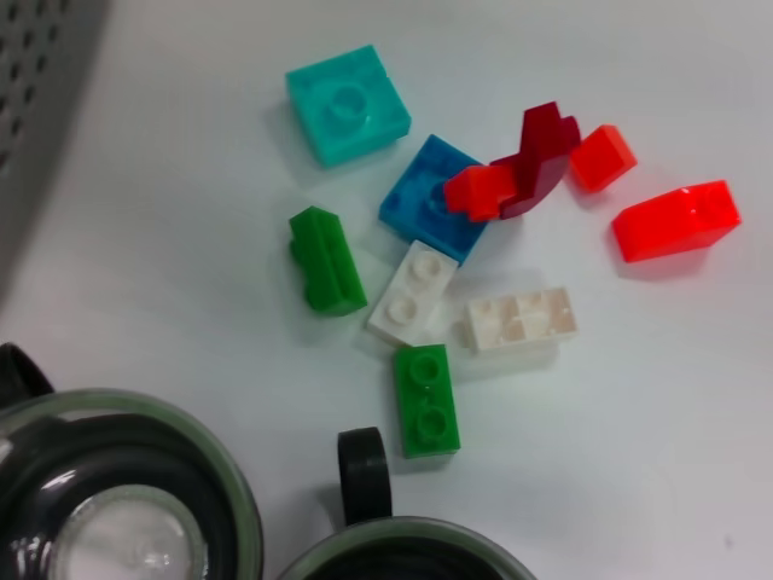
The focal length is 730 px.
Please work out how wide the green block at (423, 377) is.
~15 millimeters
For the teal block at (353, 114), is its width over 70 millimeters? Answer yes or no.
No
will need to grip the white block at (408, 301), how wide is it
~15 millimeters
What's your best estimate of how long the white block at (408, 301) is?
~32 millimeters
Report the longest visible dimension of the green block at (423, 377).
~31 millimeters
